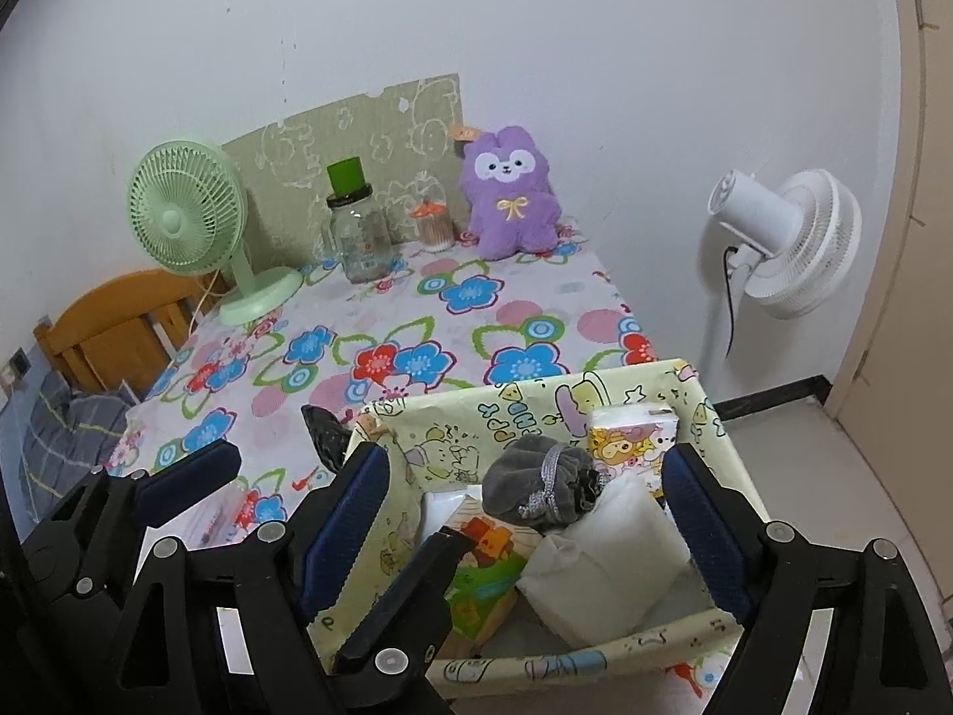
Query: If I'm setting the grey drawstring pouch down, will it need more room than the purple plush toy?
Result: no
Query: Subtracting the camera distance of the grey drawstring pouch from that of the purple plush toy, is the result positive or negative?
Result: positive
Query: When resizing the outline of the purple plush toy to match the grey drawstring pouch, would a scale factor above 1 be an error?
Result: yes
Query: If this were one lens of a stereo pair, which would show the smaller disparity between left and right images: the purple plush toy or the grey drawstring pouch?
Result: the purple plush toy
